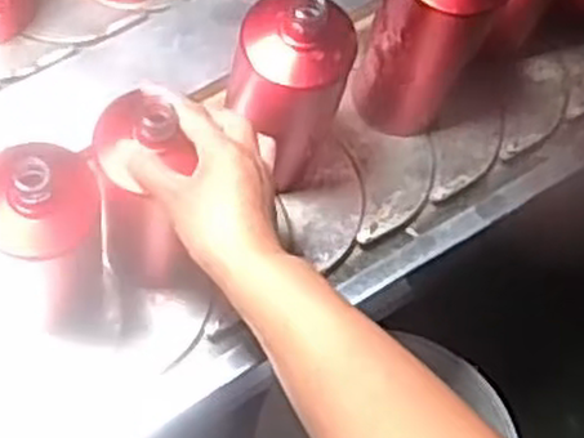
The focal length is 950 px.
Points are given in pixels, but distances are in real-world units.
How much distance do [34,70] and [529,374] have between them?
103.7 centimetres

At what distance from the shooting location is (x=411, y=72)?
30.78 inches

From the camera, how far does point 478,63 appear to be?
0.856 m

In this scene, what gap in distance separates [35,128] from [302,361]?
1.365ft

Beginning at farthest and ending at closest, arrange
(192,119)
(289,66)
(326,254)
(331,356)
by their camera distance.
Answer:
1. (326,254)
2. (289,66)
3. (192,119)
4. (331,356)

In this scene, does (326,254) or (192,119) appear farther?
(326,254)

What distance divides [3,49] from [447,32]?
1.272ft

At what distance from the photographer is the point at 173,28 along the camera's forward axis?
85.6 centimetres

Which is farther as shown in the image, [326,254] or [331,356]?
[326,254]

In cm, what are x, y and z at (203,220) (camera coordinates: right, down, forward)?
(-5.3, 0.1, 56.4)

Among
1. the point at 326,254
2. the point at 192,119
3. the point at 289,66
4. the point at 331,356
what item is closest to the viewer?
the point at 331,356

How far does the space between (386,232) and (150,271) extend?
7.85 inches

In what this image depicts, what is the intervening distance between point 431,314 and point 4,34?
968 mm

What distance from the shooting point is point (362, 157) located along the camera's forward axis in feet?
2.725

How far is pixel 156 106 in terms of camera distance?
23.65 inches

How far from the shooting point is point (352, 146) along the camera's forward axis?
837mm

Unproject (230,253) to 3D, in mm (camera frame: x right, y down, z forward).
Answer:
(-36, 20, 548)

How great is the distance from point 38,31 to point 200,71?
154 mm

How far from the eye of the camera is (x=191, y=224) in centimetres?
56.9

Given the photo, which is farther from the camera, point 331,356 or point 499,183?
point 499,183

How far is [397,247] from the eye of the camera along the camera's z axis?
800 millimetres

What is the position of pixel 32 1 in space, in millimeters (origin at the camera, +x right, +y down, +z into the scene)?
(-236, -199, 847)

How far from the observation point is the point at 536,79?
2.878 feet
